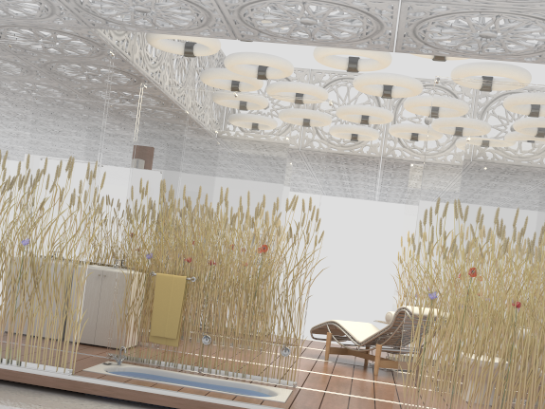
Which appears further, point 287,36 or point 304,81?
point 304,81

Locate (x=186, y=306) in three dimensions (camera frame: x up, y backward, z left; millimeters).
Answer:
(-946, -7698, 797)

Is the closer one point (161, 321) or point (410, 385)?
point (410, 385)

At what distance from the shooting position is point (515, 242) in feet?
20.4

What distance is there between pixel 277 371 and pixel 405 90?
3359 millimetres

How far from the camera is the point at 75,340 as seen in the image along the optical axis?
6523mm

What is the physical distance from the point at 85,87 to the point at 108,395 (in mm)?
2442

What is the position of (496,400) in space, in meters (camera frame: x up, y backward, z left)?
(-1.42, -6.13, -1.61)

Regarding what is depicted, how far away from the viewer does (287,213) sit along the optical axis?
7.66m

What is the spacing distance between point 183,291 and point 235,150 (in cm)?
138

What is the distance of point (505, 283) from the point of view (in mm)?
6189

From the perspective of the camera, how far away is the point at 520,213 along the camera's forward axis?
6.22 meters

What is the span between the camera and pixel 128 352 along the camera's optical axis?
772cm

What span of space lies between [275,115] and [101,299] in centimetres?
262

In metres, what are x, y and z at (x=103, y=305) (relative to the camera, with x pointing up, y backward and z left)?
(-1.03, -8.49, 1.73)

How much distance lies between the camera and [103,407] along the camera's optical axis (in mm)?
6256

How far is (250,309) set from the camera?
7.63m

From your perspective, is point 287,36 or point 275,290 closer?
point 287,36

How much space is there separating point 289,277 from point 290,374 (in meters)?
0.87

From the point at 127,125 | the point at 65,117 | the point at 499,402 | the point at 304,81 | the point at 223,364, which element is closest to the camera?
the point at 499,402

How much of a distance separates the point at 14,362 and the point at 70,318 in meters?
0.59

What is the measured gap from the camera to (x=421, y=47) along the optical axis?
6.35 meters

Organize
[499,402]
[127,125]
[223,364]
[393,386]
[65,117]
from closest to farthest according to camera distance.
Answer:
[499,402]
[65,117]
[223,364]
[393,386]
[127,125]
